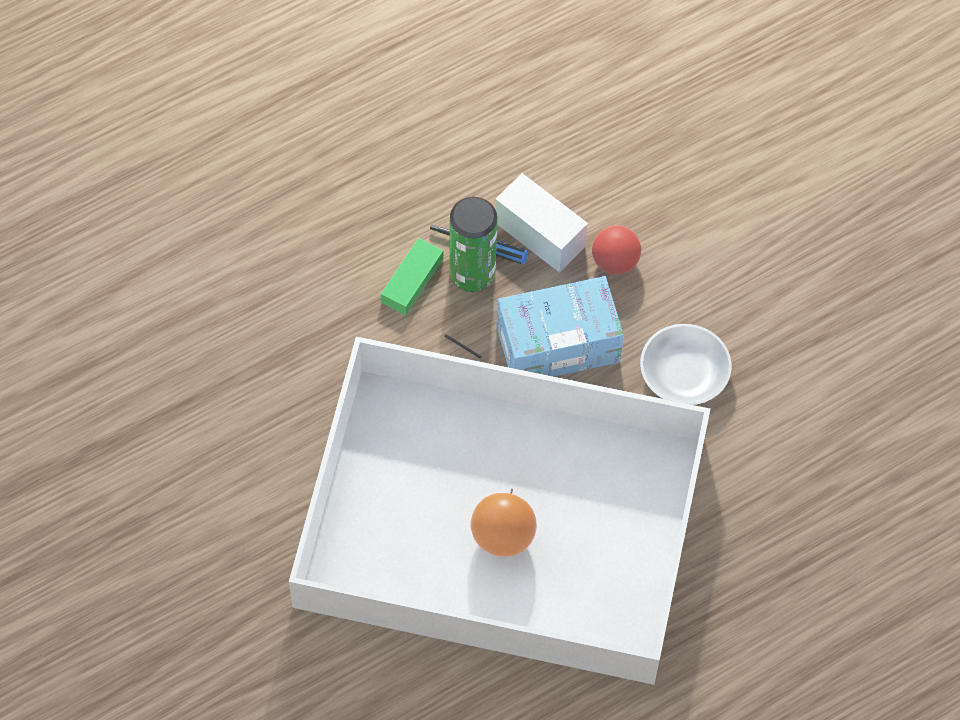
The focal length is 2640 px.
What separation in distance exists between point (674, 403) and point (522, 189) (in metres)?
0.328

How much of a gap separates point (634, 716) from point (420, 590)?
0.270m

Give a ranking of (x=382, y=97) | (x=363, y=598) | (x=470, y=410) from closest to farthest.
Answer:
1. (x=363, y=598)
2. (x=470, y=410)
3. (x=382, y=97)

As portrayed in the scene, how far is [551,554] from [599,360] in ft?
0.784

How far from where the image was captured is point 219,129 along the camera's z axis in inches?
123.42

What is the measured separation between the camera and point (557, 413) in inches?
116.82

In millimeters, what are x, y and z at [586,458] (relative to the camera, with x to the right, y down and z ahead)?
(119, 110, 2942)

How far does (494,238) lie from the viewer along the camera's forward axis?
2.953 meters

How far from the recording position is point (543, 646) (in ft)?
9.179

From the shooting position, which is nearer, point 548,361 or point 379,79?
point 548,361

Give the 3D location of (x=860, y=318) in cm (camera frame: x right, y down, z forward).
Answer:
(43.7, -4.8, 303.0)

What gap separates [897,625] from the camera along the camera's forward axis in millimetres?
2860

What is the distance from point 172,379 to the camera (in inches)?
117.48

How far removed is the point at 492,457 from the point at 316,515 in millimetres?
217

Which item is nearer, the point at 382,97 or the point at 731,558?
the point at 731,558

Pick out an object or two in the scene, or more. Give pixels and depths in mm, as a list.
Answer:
- block (412, 276): 3024 mm
- box (561, 328): 2943 mm

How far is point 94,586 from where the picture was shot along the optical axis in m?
2.869

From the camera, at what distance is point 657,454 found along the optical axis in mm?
2946
